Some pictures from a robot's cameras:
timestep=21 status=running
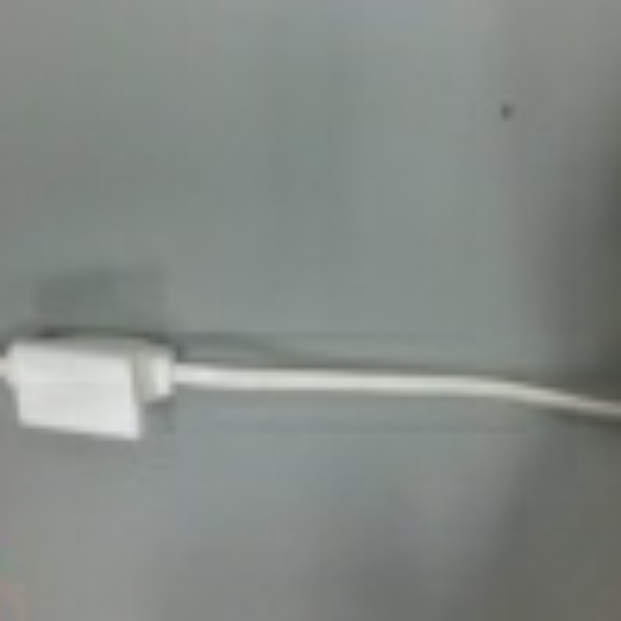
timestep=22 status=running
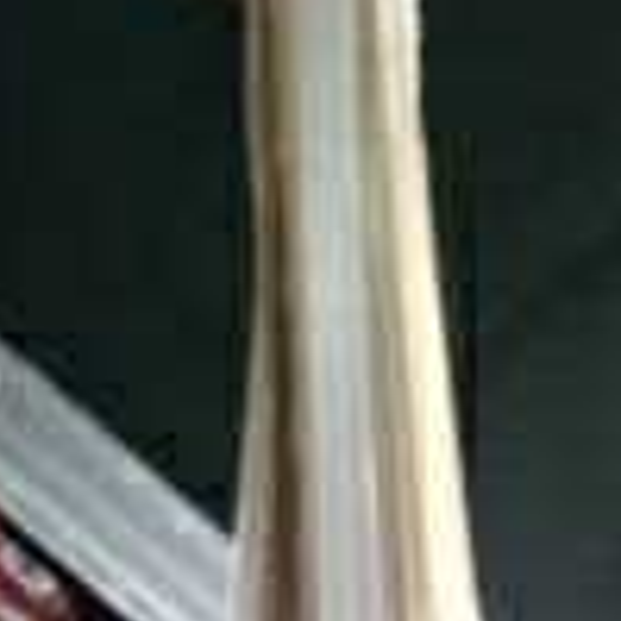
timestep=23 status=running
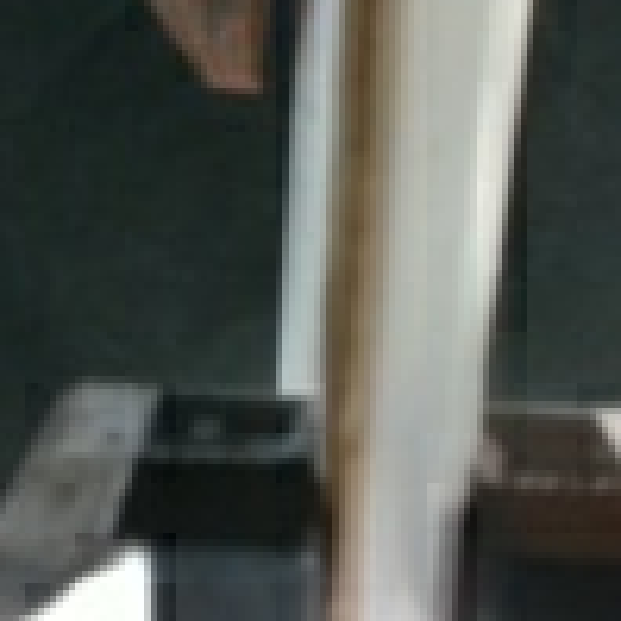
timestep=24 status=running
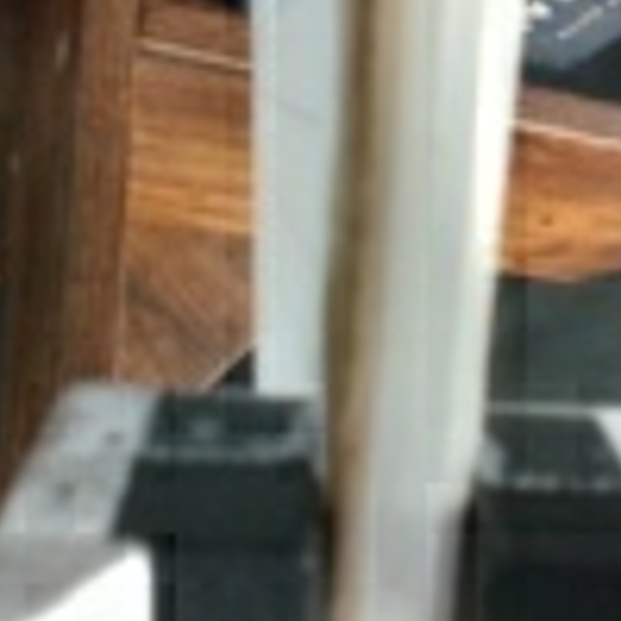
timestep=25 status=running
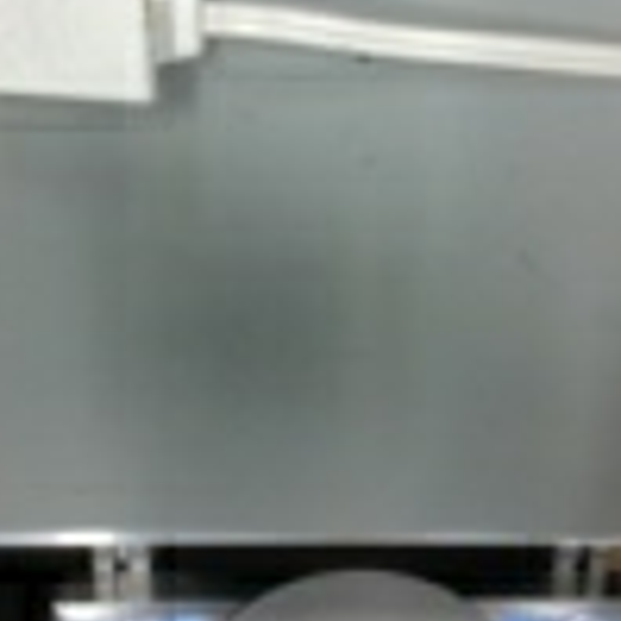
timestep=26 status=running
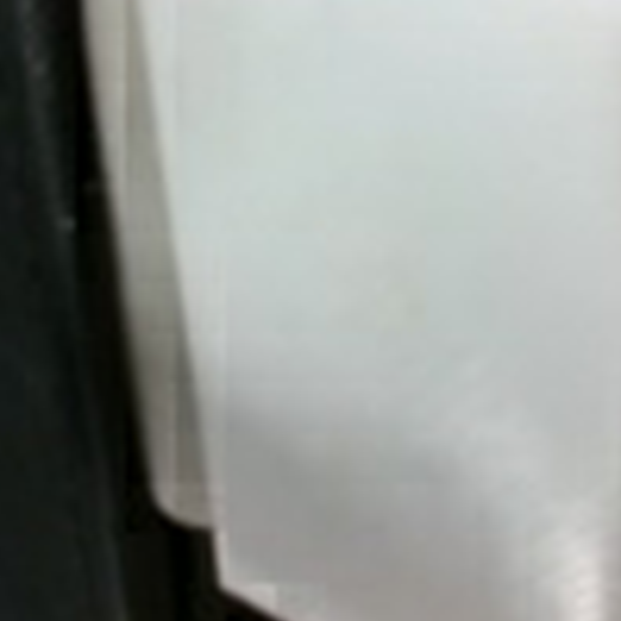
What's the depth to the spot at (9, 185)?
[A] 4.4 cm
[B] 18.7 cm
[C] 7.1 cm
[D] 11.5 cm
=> [C] 7.1 cm
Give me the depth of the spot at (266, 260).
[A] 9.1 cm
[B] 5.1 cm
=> [B] 5.1 cm
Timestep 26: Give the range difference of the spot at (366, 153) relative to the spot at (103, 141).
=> -2.0 cm
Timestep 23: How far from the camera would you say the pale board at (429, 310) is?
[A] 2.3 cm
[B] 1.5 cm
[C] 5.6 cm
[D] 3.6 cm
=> [C] 5.6 cm
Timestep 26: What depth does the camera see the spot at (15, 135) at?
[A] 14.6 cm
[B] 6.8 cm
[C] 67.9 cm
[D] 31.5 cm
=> [B] 6.8 cm
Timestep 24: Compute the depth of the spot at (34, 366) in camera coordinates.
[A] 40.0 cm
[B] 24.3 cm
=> [B] 24.3 cm
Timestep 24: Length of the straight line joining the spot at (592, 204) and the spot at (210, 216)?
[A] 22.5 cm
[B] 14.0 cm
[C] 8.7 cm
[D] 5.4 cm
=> [B] 14.0 cm
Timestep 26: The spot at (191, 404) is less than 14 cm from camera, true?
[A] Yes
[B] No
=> [A] Yes
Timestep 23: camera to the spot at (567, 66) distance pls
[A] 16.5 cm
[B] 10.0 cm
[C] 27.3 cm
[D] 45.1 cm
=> [D] 45.1 cm
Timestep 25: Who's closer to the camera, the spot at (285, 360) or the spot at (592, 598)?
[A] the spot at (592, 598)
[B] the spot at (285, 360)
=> [B] the spot at (285, 360)
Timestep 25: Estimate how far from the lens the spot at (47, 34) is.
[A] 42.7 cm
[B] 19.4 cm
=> [B] 19.4 cm
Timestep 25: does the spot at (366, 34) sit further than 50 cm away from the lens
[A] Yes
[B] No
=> [B] No
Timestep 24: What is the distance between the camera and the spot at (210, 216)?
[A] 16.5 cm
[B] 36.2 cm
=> [B] 36.2 cm
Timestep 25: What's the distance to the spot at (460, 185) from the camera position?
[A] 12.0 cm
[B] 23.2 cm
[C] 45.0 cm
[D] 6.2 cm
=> [B] 23.2 cm
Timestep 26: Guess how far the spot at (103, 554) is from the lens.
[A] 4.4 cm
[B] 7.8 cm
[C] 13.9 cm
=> [B] 7.8 cm
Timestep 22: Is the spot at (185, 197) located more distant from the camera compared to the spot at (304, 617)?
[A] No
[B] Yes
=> [B] Yes
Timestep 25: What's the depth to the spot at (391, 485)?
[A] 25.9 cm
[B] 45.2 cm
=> [A] 25.9 cm
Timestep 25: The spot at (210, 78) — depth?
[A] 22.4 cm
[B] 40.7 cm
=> [A] 22.4 cm
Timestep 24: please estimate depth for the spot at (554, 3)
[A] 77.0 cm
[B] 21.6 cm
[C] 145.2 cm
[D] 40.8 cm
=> [D] 40.8 cm
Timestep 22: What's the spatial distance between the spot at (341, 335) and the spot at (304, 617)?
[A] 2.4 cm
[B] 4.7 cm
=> [A] 2.4 cm
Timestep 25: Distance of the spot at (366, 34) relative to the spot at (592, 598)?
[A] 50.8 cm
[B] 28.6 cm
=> [B] 28.6 cm
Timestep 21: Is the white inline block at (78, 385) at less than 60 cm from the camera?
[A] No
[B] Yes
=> [B] Yes
